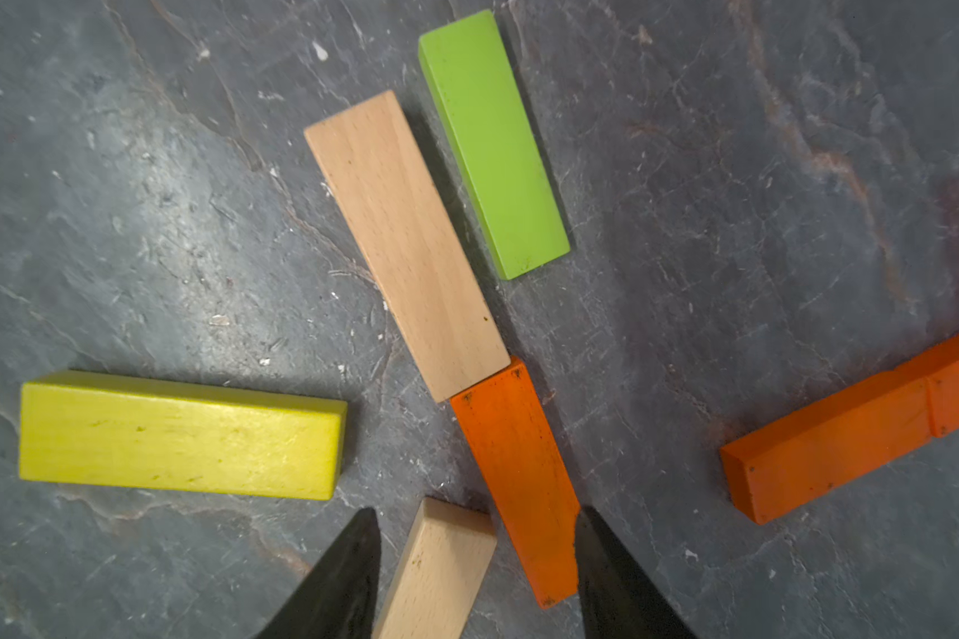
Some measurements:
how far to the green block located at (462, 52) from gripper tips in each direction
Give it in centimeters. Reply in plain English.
The TCP reaches the green block located at (462, 52) after a tool-frame translation of 0.6 centimeters to the left, 10.7 centimeters up and 8.0 centimeters forward.
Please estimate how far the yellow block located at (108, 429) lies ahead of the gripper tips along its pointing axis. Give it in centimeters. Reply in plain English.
The axial distance from the jaws to the yellow block located at (108, 429) is 2.7 centimeters.
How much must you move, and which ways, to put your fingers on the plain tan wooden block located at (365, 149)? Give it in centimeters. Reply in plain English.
The end effector reaches the plain tan wooden block located at (365, 149) with its fingertips after moving 3.6 centimeters to the left, 8.1 centimeters up and 6.5 centimeters forward.
